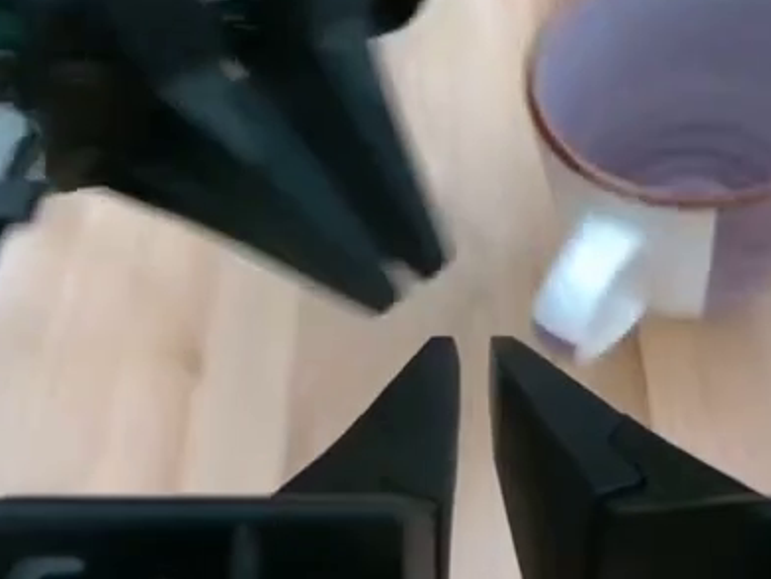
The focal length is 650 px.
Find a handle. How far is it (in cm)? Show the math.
Position in the image: (594, 293)
Edge pixels: (567, 347), (633, 225)
Apparent size = sqrt((633 - 567)**2 + (347 - 225)**2) = 139 px
True size ~ 3.5 cm
Depth = focal length * true size / apparent size = 650 * 3.5 / 139 = 16.4 cm
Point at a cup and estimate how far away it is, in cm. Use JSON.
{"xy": [716, 70], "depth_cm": 19.7}
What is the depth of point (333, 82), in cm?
13.6
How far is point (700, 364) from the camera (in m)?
0.22
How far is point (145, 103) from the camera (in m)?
0.12
